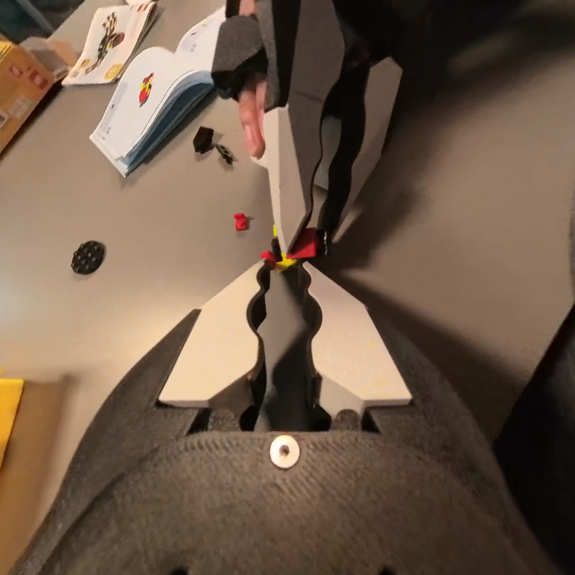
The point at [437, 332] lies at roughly 12.7 centimetres from the camera.
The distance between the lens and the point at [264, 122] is 10.6 centimetres.
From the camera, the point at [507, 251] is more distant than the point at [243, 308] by 3.4 centimetres.
